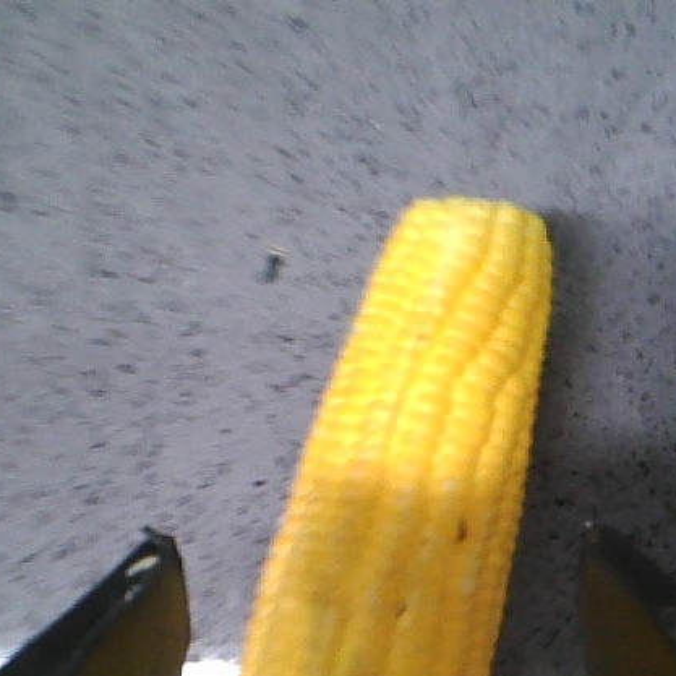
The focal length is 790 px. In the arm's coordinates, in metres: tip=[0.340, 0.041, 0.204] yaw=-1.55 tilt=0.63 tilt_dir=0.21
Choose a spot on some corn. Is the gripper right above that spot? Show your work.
Corn: at (368, 644)
Going straight down, the gripper lands at: (405, 586)
Offset right in the image ≈ -0.007 m
Offset up in the image ≈ -0.011 m
Image right, in the arm's axes = (cos(yaw), sin(yaw)) = (cos(-1.55), sin(-1.55)) = (0.021, -1.000)
Image up, in the arm's axes = (-sin(yaw), cos(yaw)) = (1.000, 0.021)
Move = offset right × image right + offset up × image up = -0.007 × (0.021, -1.000) + (-0.011) × (1.000, 0.021) = (-0.011, 0.007) m
Target = tip + move = (0.340, 0.041) + (-0.011, 0.007) = (0.329, 0.048) m
Distance to move = √((-0.011)² + 0.007²) = 0.013 m
Lined up (within 0.02 m)? 0.013 < 0.02, so yes
